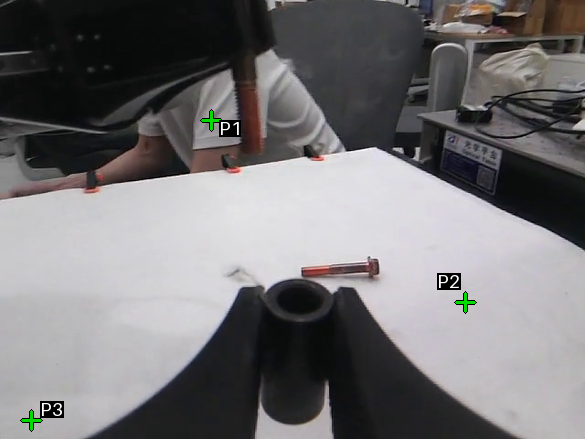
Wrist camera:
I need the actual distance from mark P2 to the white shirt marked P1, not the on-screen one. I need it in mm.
roughly 493 millimeters
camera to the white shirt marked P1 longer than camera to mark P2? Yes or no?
Yes
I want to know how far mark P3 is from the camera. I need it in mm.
Depth: 269 millimeters.
